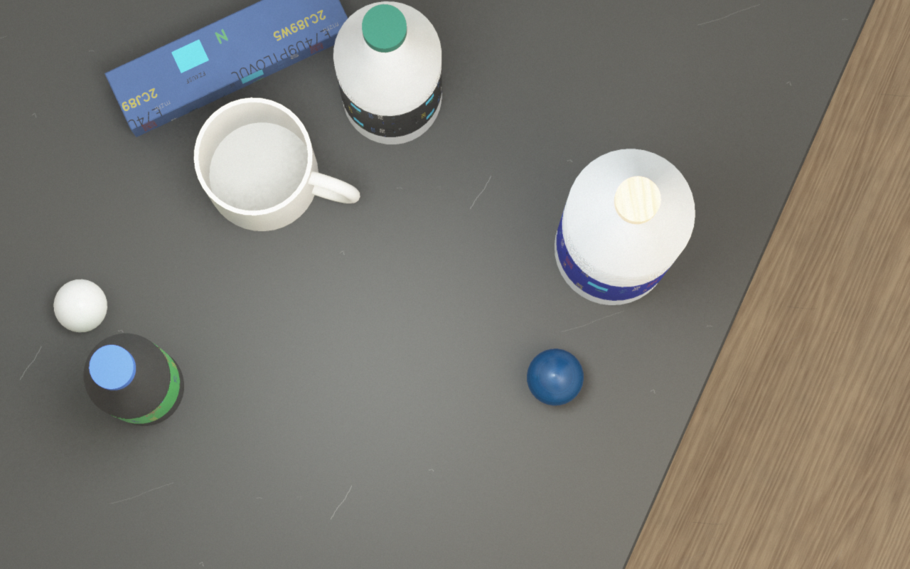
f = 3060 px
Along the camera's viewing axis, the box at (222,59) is 2.30 meters out.
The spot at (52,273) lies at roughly 2.32 meters from the camera.
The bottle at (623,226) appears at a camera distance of 2.04 meters.
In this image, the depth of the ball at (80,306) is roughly 2.28 meters.
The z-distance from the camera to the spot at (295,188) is 2.33 meters.
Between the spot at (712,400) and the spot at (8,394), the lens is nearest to the spot at (8,394).
